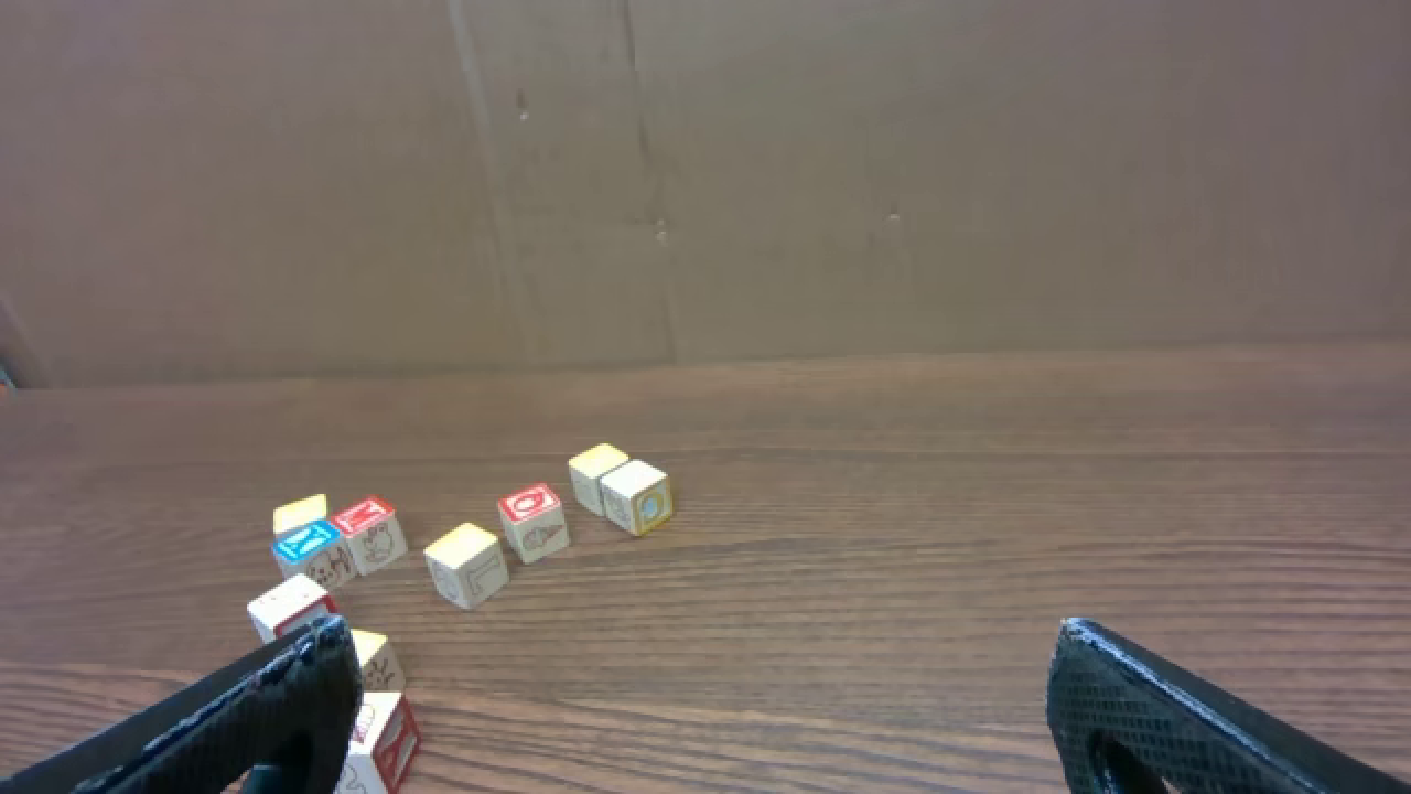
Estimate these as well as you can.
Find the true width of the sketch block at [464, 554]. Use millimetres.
40 mm.
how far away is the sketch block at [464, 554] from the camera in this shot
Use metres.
0.382 m.
